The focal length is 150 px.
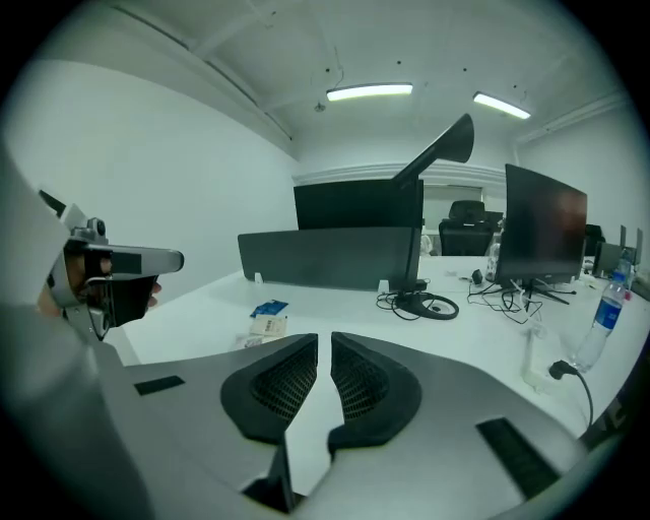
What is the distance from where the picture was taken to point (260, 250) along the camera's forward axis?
68.2cm

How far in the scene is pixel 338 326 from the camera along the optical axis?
1.323 feet

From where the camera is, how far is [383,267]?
21.38 inches

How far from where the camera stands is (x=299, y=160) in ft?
10.58

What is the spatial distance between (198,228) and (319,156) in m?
2.89

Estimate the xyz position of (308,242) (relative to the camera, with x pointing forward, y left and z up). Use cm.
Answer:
(60.4, 6.4, 5.7)

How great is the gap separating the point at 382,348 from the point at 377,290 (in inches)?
21.16

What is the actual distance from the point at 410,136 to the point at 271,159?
2741 millimetres

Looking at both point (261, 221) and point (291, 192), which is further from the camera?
point (291, 192)

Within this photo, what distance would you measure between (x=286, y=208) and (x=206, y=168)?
1.69 meters

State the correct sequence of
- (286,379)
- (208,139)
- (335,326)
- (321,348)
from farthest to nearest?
(208,139), (335,326), (321,348), (286,379)

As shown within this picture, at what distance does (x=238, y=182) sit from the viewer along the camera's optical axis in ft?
5.52

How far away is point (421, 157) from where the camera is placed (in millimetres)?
347

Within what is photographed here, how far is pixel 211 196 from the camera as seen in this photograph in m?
1.35

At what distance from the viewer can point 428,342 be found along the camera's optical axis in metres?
0.30

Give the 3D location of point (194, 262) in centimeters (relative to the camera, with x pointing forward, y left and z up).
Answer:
(119.0, 122.2, -5.6)

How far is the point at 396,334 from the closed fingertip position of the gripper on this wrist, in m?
0.34

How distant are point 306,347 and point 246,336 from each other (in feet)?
1.19

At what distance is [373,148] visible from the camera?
267.1 centimetres

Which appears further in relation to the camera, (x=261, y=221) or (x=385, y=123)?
(x=385, y=123)

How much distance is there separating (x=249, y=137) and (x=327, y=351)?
268.1 centimetres

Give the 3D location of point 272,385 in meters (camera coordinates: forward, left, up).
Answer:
(0.063, 0.026, -0.066)

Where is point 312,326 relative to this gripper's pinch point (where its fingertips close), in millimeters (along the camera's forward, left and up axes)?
(302, 27, -144)

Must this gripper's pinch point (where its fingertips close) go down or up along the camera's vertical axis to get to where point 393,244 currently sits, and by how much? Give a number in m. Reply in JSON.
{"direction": "up", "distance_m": 0.097}

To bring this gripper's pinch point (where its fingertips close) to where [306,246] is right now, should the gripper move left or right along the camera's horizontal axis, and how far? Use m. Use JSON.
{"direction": "left", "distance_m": 0.066}

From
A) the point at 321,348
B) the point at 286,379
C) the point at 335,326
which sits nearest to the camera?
the point at 286,379

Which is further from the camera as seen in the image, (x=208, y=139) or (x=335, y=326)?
(x=208, y=139)
